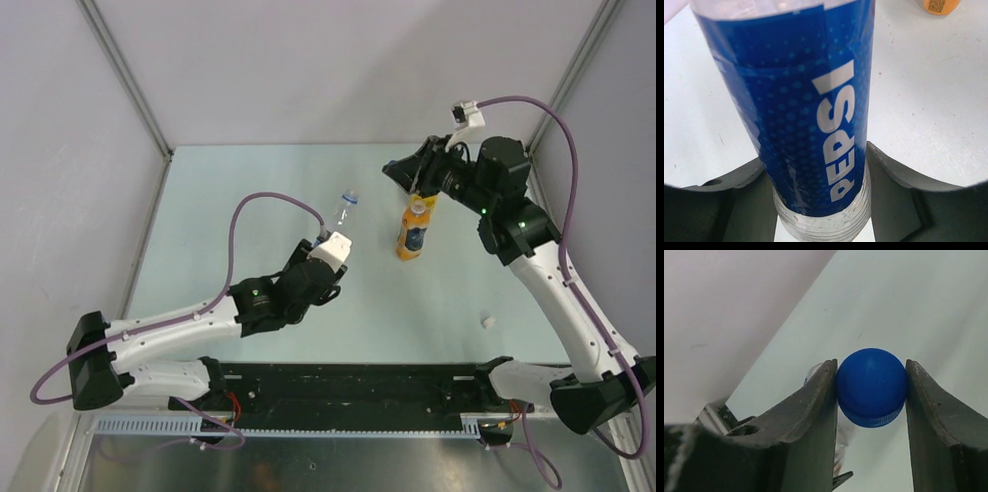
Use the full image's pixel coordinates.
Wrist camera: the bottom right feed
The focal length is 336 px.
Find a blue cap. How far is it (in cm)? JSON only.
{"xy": [870, 386], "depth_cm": 13.0}
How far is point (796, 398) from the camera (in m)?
0.099
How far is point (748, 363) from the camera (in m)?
0.903
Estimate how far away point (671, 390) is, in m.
0.785
